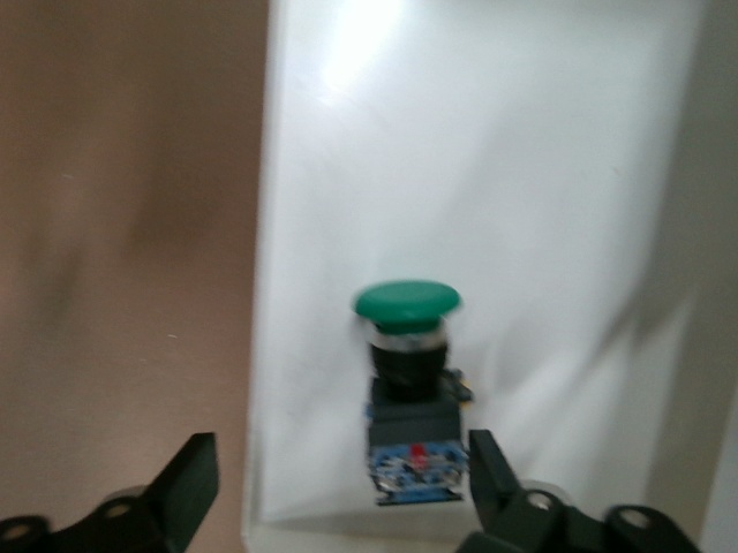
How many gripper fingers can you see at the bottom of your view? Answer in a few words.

Two gripper fingers

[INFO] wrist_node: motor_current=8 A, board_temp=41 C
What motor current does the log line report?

The log line reports a motor current of 8 A.

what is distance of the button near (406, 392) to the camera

The button near (406, 392) sits about 184 millimeters away.

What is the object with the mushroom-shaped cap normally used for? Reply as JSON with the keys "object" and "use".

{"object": "push button", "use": "pressed by hand to switch an electrical circuit, such as starting a machine"}

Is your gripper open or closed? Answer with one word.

Open

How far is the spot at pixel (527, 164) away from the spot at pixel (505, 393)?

Just about 113 millimeters.

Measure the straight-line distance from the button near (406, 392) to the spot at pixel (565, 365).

91 millimeters or so.

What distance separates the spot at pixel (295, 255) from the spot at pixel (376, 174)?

Best guess: 55 millimeters.

